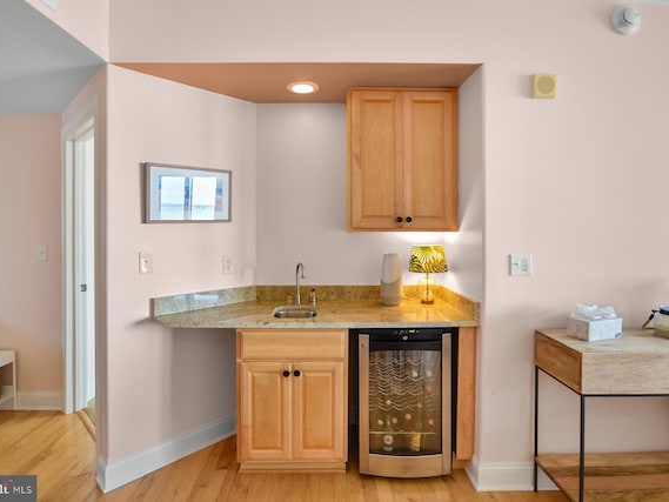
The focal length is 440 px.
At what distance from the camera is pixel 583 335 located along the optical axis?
81.2 inches

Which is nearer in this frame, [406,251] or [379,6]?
[379,6]

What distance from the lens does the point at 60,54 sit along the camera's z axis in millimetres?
2215

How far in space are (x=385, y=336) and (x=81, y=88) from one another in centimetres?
238

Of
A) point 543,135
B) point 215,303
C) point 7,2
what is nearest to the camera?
point 7,2

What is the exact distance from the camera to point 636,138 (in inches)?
91.6

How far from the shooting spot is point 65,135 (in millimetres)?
3102

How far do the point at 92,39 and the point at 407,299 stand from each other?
238 cm

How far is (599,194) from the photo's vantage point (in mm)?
2322

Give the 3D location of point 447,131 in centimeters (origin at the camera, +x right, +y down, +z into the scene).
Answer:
(68, -73, 265)

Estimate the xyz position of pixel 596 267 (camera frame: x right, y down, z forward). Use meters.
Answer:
(1.40, 0.09, 2.33)

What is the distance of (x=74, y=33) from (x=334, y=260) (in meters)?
1.93

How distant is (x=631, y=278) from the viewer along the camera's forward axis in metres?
2.34

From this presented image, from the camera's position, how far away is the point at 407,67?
2.36 meters

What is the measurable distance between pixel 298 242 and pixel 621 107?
6.74 ft

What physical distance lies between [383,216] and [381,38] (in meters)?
0.99

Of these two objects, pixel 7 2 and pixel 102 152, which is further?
pixel 102 152

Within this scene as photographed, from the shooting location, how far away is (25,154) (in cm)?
329

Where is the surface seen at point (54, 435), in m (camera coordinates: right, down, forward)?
(-1.88, 1.24, 2.91)

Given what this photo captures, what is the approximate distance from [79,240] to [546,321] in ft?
10.4

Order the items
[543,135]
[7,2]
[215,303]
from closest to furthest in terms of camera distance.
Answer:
[7,2], [543,135], [215,303]

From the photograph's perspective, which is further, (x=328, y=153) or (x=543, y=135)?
(x=328, y=153)

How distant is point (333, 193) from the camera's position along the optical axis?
3062mm
